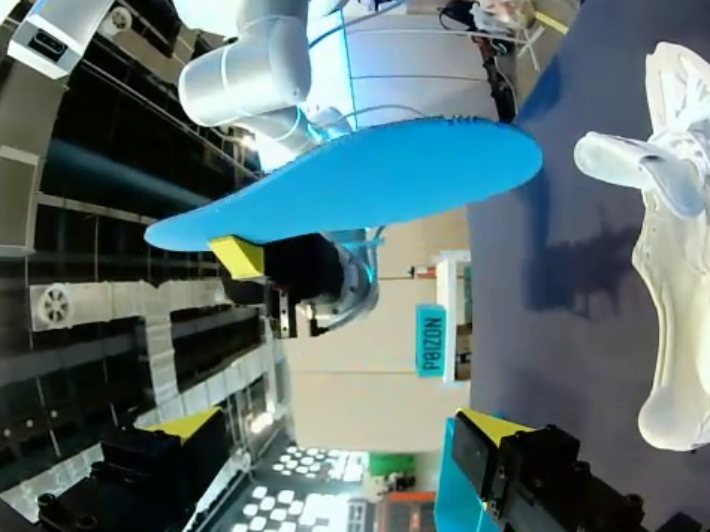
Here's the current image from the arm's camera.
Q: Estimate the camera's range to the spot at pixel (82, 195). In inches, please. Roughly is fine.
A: 130 inches
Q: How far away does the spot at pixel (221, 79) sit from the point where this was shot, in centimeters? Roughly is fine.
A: 34 centimeters
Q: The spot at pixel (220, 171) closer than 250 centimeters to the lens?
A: no
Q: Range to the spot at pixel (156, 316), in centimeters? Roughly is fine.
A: 430 centimeters
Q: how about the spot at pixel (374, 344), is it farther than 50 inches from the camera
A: yes
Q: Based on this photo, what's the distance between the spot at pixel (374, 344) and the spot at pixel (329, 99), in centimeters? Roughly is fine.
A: 177 centimeters
